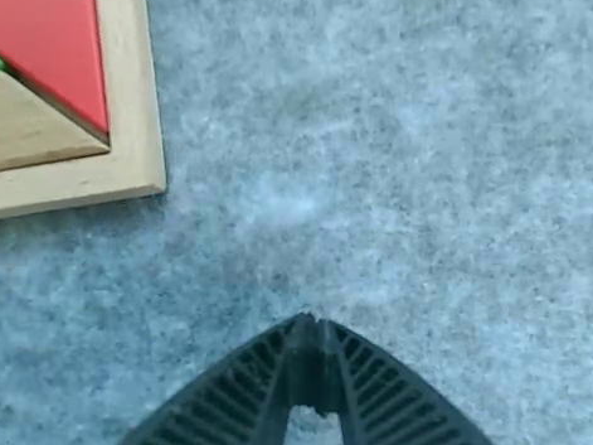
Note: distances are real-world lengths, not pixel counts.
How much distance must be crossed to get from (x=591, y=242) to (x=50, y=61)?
0.449 feet

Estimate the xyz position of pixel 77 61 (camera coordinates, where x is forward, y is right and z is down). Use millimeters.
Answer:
(143, -52, -39)

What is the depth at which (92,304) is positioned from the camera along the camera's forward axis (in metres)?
0.143

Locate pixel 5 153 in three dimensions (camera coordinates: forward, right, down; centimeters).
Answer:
(14.2, -6.8, -1.6)

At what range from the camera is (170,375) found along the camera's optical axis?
0.138 m

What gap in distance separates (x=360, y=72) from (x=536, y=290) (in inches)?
2.71

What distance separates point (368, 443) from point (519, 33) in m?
0.107

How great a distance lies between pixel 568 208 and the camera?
132mm

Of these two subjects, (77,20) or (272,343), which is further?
(77,20)

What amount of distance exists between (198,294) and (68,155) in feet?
0.147

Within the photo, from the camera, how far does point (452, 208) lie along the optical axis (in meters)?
0.135

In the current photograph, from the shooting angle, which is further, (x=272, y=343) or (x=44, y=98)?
(x=44, y=98)

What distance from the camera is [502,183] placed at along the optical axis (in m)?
0.135

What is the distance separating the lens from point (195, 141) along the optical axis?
0.478 ft

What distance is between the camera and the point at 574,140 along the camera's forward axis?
0.133 meters

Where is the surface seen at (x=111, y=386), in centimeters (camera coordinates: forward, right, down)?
(13.9, -4.3, 3.9)

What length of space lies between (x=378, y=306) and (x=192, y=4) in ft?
0.299

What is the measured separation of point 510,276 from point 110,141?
100 mm

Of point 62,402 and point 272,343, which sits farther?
point 62,402

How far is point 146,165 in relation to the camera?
5.39 inches

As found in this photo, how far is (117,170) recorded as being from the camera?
0.452 ft
